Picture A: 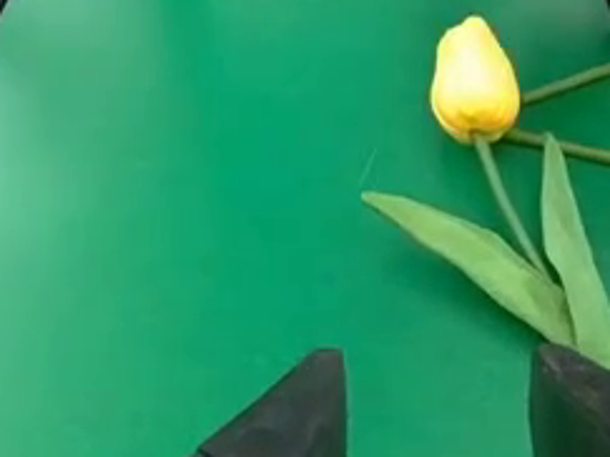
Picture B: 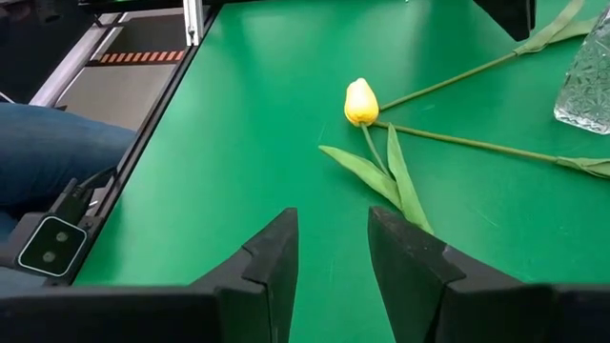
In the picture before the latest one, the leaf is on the right.
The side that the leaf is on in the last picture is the right.
